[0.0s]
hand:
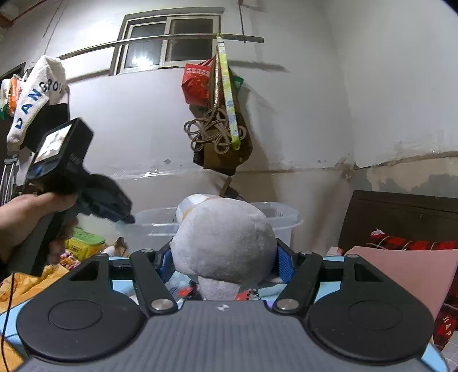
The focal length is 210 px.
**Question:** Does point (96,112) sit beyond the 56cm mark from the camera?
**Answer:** yes

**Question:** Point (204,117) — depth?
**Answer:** 92.8cm

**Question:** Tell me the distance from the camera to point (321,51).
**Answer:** 116.2cm

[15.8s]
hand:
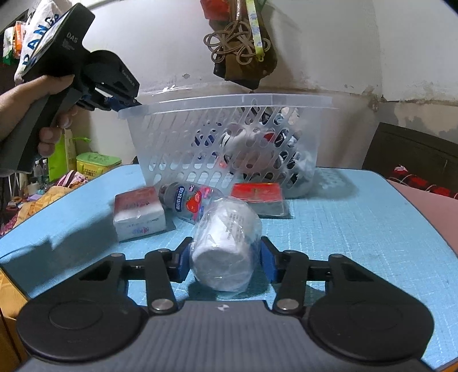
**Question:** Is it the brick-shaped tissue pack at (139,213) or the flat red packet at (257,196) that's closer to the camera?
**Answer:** the brick-shaped tissue pack

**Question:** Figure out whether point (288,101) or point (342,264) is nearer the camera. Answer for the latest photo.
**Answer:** point (342,264)

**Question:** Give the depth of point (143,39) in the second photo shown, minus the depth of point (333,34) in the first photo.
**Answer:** -29.8cm

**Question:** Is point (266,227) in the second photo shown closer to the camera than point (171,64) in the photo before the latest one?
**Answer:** yes

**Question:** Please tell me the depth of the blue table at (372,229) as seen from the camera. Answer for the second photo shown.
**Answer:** 17.9cm

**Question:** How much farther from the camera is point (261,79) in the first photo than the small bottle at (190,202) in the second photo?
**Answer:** 92.4cm

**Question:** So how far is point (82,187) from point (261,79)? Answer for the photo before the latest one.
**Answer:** 121.0cm

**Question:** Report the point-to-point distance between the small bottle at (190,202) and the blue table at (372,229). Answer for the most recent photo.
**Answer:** 19.0cm

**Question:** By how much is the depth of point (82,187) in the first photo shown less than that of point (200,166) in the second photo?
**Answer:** 6.1cm

